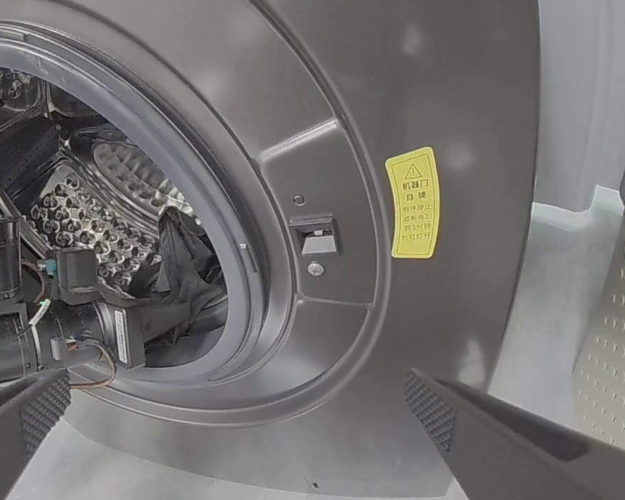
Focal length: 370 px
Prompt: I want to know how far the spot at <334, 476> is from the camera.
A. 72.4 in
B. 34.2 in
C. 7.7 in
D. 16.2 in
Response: D

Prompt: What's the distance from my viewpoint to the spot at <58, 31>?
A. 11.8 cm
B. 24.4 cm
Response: A

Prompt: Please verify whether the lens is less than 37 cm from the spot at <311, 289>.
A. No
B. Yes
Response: B

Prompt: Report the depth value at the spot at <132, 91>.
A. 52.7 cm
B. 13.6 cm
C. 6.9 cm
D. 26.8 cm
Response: B

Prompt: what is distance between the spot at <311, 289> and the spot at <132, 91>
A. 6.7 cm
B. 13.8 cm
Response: B

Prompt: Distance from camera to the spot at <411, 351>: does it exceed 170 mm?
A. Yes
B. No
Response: A

